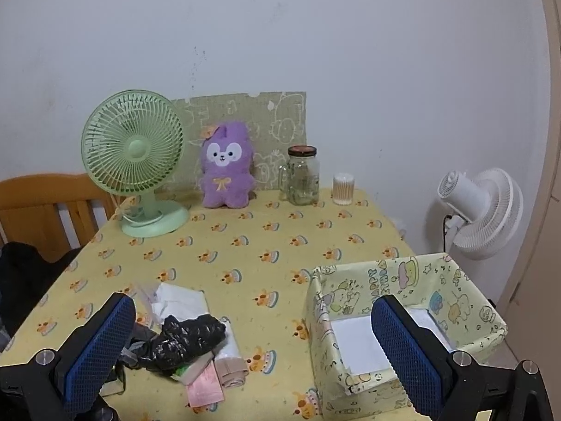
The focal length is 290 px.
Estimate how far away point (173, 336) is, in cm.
27.9
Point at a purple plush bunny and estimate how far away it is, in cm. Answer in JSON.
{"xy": [228, 181], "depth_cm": 69.9}
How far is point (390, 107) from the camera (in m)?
0.70
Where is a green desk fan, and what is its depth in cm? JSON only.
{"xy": [133, 135], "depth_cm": 48.8}
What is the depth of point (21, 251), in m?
0.71
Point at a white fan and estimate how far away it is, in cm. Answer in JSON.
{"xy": [487, 204], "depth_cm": 60.8}
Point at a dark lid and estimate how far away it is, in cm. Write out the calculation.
Pixel: (300, 149)
Opposite edges: (287, 150), (316, 150)
Apparent size = 316 - 287 = 29 px
True size ≈ 7.0 cm
Depth = focal length × true size / apparent size = 290 × 7.0 / 29 = 70.0 cm
